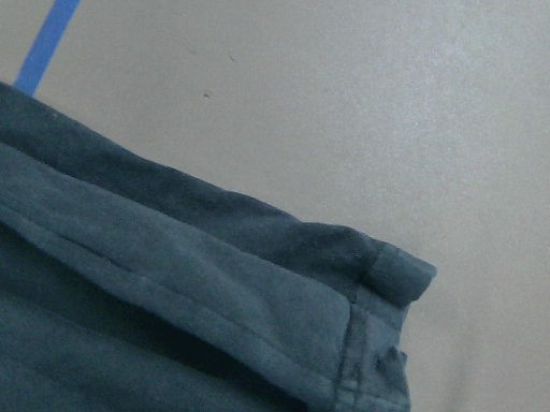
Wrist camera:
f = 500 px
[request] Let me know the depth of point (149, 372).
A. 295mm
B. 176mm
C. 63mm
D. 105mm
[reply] B. 176mm
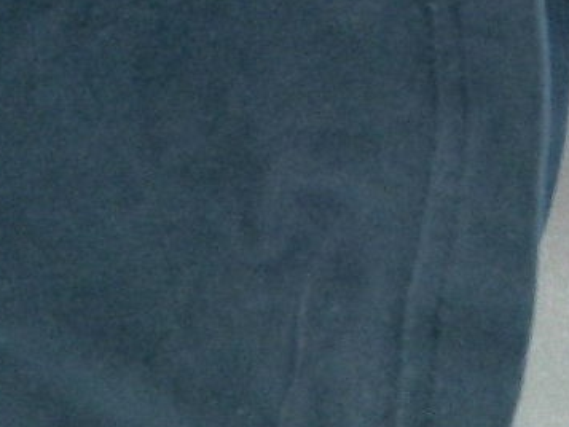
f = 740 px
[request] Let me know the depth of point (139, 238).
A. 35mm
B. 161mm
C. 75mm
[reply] B. 161mm
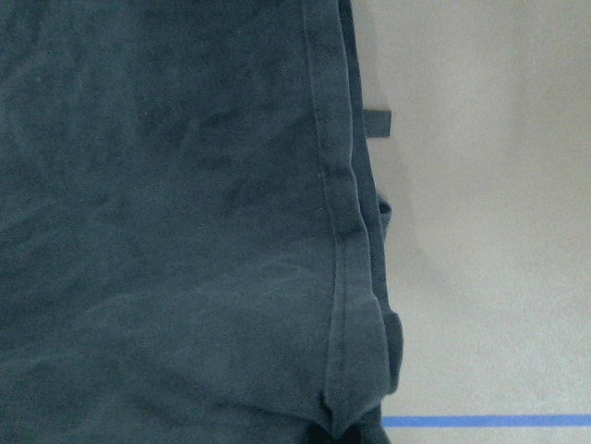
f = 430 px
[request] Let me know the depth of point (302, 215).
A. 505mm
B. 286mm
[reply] B. 286mm
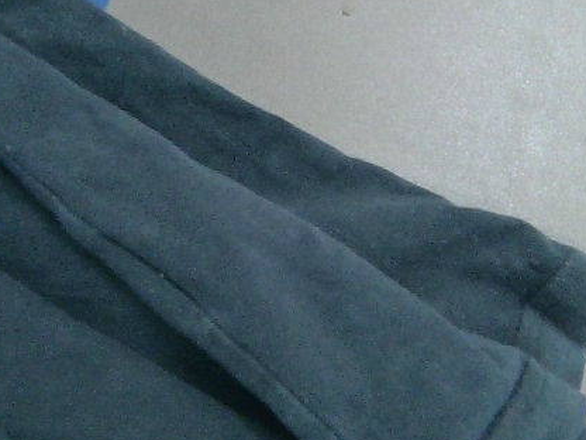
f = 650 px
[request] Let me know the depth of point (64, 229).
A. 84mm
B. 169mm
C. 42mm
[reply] B. 169mm
